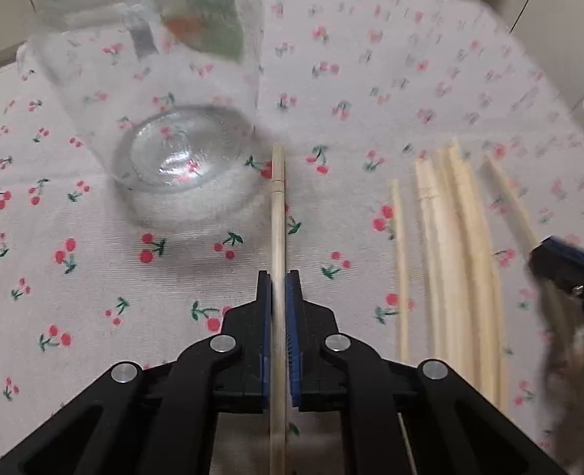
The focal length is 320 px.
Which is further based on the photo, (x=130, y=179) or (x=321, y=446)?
(x=130, y=179)

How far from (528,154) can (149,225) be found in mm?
254

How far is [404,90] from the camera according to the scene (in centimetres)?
18.9

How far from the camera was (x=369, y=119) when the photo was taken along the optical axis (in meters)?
0.175

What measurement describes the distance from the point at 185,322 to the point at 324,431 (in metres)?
0.076

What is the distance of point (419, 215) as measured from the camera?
15.7cm

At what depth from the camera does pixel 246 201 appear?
14.9 cm

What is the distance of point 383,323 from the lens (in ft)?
0.447

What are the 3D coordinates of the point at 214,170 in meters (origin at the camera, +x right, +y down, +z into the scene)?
(-0.039, -0.033, 0.152)

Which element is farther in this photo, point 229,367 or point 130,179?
point 130,179

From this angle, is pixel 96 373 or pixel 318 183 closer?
pixel 96 373

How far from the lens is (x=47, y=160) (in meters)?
0.142

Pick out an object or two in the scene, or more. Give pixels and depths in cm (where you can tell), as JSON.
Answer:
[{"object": "empty glass jar", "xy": [152, 70]}, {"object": "pale wooden chopstick", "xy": [278, 200], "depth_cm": 14.8}, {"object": "cherry-print tablecloth", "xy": [378, 70], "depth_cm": 19.3}]

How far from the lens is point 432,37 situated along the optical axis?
217 millimetres

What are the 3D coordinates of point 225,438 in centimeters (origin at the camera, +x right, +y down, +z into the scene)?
(-2.6, 8.4, 11.1)

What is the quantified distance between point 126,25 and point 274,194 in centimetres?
10.2

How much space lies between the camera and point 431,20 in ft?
0.744

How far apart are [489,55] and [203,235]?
0.965ft
